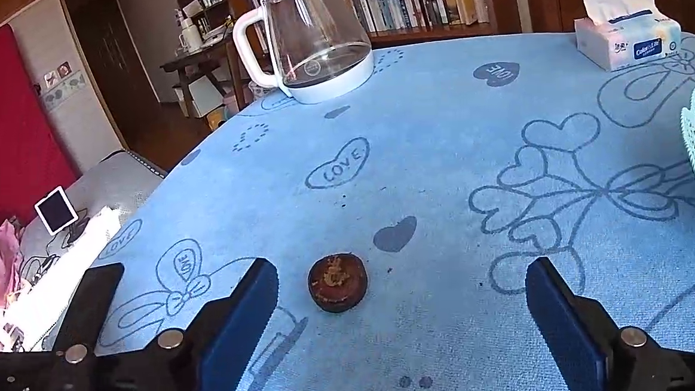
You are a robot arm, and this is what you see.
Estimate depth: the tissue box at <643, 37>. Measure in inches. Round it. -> 14
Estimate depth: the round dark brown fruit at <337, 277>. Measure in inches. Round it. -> 9
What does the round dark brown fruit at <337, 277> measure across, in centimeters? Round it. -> 4
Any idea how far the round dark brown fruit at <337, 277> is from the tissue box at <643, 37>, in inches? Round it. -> 17
